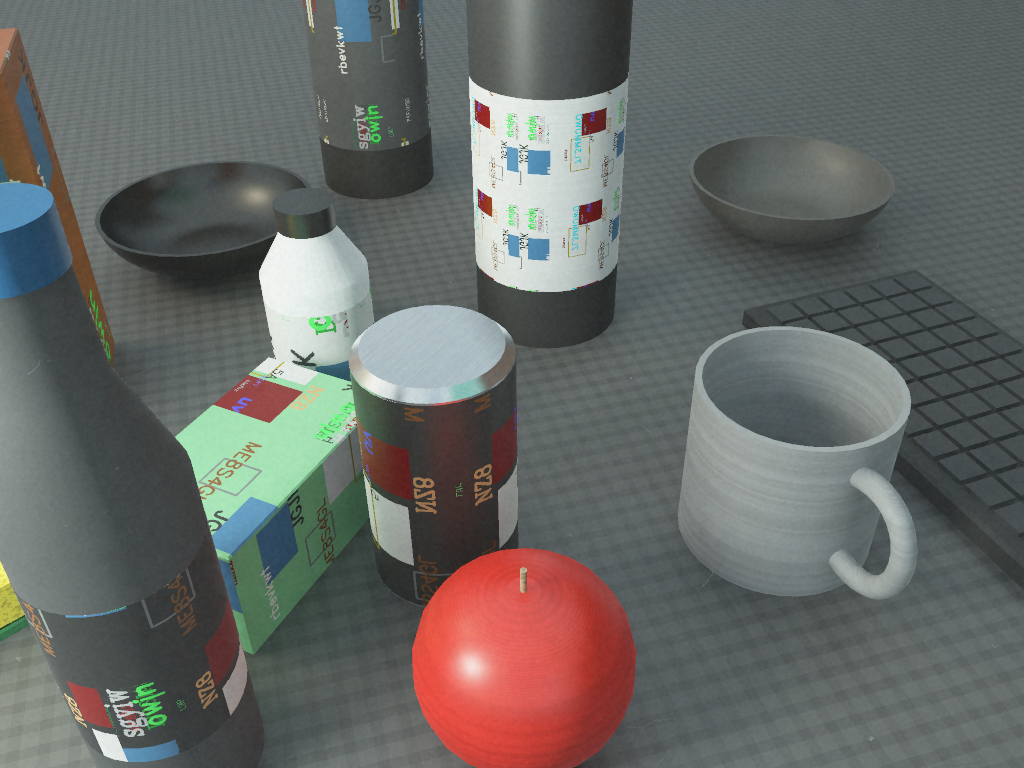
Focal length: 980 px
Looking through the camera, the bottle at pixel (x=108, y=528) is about 27.5 cm away.
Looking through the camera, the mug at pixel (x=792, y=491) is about 40.2 cm away.
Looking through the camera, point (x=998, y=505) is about 46.1 cm away.
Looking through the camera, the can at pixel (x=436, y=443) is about 37.3 cm away.
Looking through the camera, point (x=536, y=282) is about 57.0 cm away.
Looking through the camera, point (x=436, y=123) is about 88.6 cm away.
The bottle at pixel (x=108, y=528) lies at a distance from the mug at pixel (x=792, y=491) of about 26.1 cm.
